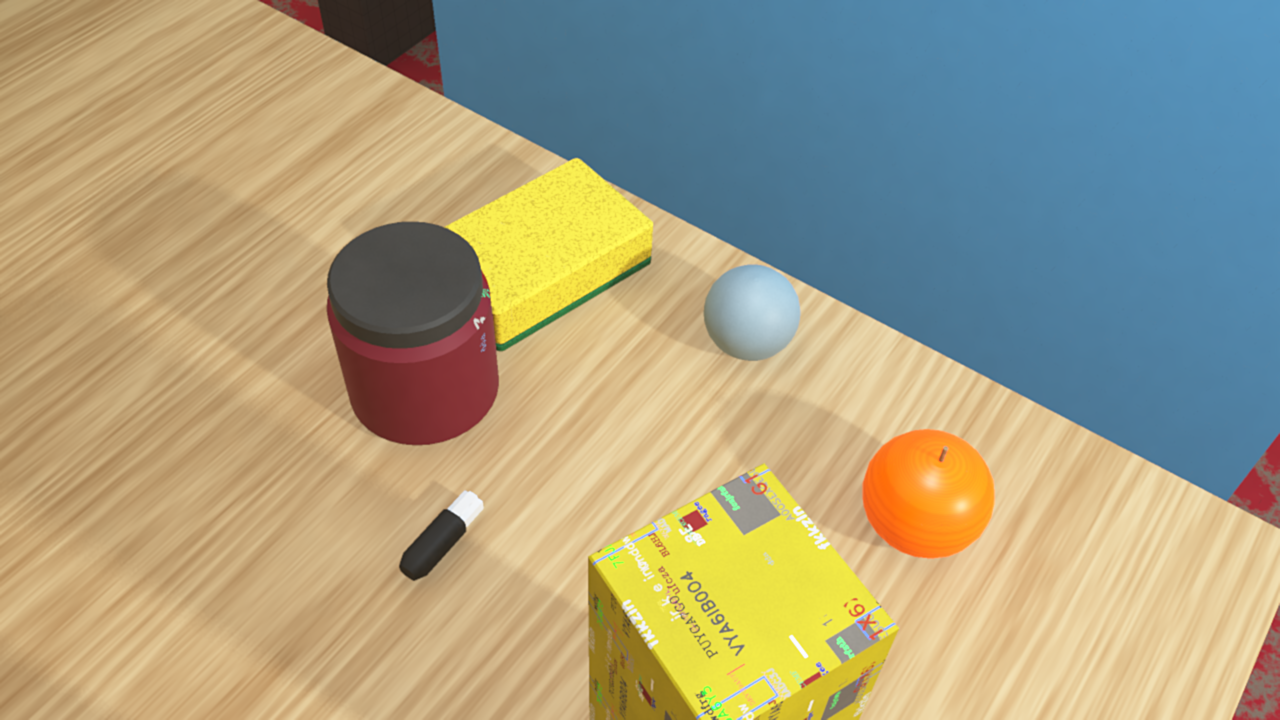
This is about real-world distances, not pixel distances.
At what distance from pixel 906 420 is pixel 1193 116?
0.40m

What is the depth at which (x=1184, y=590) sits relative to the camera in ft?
1.96

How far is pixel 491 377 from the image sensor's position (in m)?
0.63

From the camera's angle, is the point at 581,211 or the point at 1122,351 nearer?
the point at 581,211

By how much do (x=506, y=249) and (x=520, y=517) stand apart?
0.526 feet

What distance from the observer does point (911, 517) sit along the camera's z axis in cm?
56.7

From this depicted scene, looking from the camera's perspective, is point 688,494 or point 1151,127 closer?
point 688,494

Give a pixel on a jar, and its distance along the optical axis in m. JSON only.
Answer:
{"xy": [413, 332], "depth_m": 0.566}

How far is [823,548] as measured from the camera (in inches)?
15.11

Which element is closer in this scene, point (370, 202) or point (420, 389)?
point (420, 389)

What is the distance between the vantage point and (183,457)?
0.63 meters

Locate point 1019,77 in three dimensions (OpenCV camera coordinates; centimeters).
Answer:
(29.9, -22.3, 94.5)

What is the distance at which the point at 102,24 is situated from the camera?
85.8 centimetres

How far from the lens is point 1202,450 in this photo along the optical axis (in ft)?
3.54

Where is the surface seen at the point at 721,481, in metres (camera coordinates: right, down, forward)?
(0.043, 0.064, 0.630)

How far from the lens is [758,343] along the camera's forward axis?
649 millimetres

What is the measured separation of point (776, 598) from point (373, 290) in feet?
0.95

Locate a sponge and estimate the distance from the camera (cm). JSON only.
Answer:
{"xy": [554, 247], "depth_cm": 68.5}

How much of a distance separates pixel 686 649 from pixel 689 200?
37.65 inches
